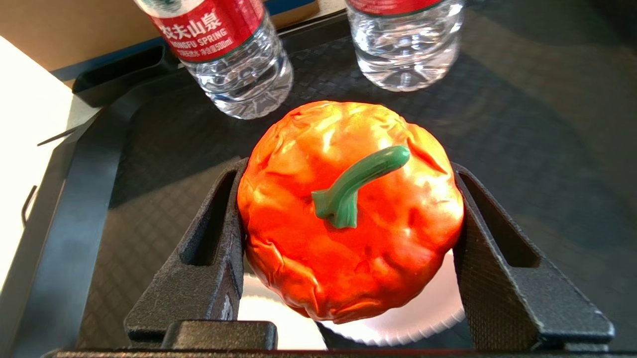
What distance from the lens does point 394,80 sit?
240 mm

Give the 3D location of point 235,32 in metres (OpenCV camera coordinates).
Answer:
(-0.057, -0.099, 0.213)

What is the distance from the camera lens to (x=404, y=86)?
0.795 ft

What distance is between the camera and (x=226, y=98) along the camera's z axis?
25.4cm

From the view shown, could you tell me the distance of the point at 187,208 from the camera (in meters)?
0.248

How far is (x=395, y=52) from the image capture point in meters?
0.219

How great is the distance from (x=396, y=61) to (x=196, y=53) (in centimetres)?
13.8

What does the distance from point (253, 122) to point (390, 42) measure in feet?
0.425

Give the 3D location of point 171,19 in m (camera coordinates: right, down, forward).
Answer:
(-0.091, -0.099, 0.194)

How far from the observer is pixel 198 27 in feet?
0.658

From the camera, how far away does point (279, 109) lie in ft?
0.912

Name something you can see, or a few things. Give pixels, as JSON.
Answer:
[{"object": "white plate", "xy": [398, 317]}, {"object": "orange pepper", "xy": [350, 208]}, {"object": "dark tray", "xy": [149, 198]}]

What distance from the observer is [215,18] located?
0.200 metres
